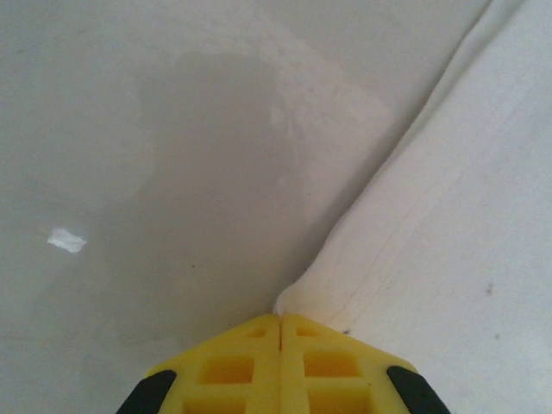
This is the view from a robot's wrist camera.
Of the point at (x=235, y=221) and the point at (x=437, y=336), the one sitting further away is the point at (x=437, y=336).
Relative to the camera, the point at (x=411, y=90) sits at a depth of 82 mm.
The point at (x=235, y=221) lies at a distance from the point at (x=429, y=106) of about 56 mm.
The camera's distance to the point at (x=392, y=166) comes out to 86 mm.
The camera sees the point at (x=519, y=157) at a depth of 93 mm.
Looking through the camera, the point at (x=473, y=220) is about 95 mm away.
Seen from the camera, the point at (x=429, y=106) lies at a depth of 84 mm.
